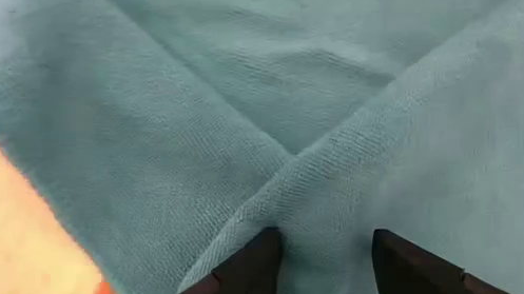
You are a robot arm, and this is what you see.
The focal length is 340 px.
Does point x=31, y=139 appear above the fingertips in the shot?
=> yes
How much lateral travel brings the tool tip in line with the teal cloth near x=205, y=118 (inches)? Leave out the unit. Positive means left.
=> 1.6
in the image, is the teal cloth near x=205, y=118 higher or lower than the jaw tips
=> higher
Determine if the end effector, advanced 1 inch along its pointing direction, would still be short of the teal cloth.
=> no
